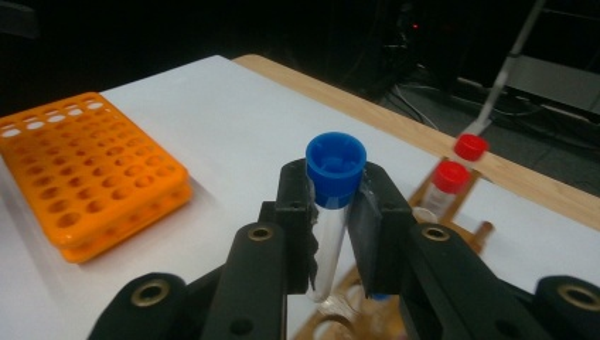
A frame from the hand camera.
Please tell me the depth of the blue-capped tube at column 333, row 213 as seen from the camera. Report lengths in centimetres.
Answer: roughly 8.2 cm
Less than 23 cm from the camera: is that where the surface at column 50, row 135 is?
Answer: no
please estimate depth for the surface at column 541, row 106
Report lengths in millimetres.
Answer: roughly 1774 mm
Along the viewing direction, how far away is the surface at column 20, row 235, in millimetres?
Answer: roughly 302 mm
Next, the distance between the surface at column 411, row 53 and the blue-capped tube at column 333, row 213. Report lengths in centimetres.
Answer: roughly 210.2 cm
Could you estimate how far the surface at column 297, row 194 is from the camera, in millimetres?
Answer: roughly 71 mm
